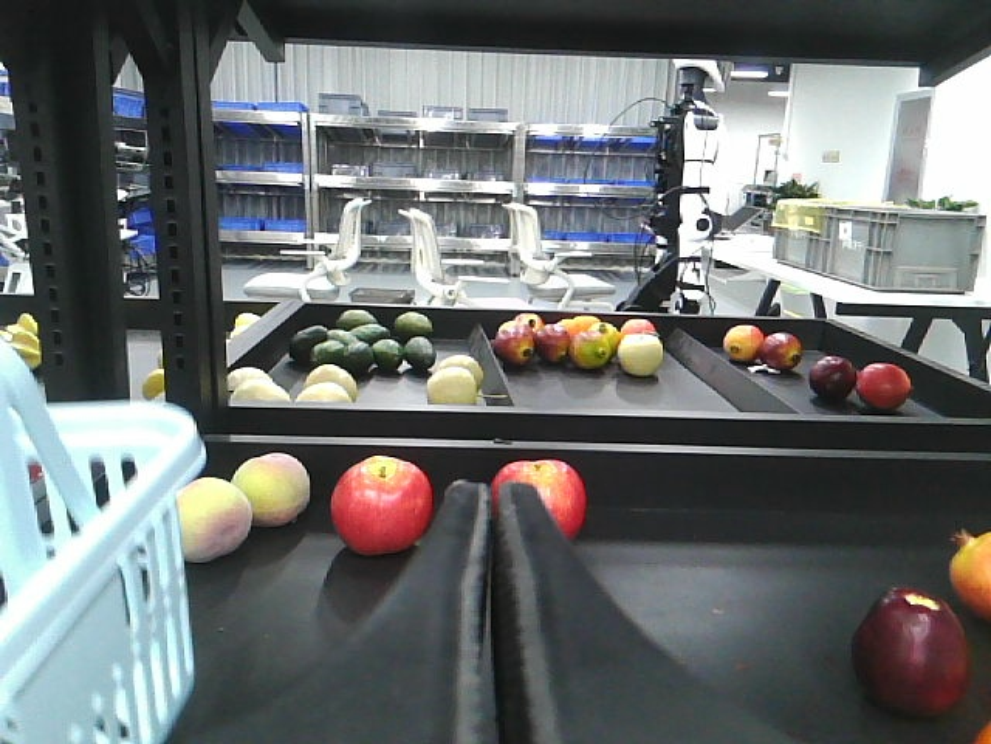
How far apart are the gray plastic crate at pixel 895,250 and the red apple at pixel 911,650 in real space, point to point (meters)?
approx. 1.776 metres
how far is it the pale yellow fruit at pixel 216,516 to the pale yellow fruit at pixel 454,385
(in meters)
approx. 0.448 metres
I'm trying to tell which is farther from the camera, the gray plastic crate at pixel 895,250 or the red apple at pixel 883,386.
the gray plastic crate
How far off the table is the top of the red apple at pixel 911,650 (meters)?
approx. 0.085 metres
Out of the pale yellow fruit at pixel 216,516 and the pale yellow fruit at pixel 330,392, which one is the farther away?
the pale yellow fruit at pixel 330,392
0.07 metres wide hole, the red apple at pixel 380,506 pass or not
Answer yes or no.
no
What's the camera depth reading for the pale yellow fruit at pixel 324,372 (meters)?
approx. 1.099 metres
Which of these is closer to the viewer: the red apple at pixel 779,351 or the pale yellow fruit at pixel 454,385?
the pale yellow fruit
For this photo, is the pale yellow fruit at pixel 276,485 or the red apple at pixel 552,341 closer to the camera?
the pale yellow fruit
